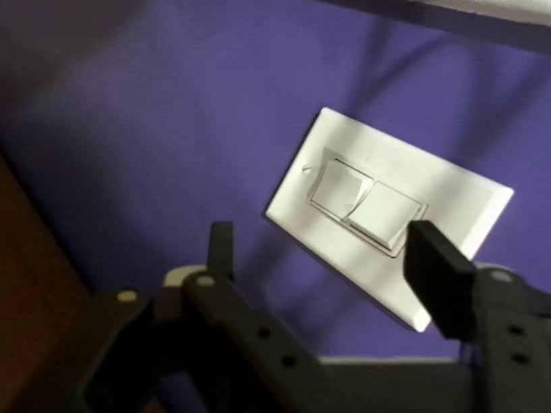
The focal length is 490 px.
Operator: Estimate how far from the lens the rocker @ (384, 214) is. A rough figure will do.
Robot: Approximately 26 centimetres.
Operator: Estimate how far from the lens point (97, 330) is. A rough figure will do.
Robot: Approximately 10 centimetres.
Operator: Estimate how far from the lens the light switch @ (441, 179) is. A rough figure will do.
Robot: Approximately 25 centimetres.
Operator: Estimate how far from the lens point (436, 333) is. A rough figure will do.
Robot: Approximately 24 centimetres.
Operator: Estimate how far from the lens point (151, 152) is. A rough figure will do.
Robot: Approximately 43 centimetres.
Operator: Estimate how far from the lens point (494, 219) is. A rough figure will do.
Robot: Approximately 24 centimetres.
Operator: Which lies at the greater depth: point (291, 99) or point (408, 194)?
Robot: Point (291, 99).
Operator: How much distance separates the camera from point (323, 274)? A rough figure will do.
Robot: Approximately 29 centimetres.
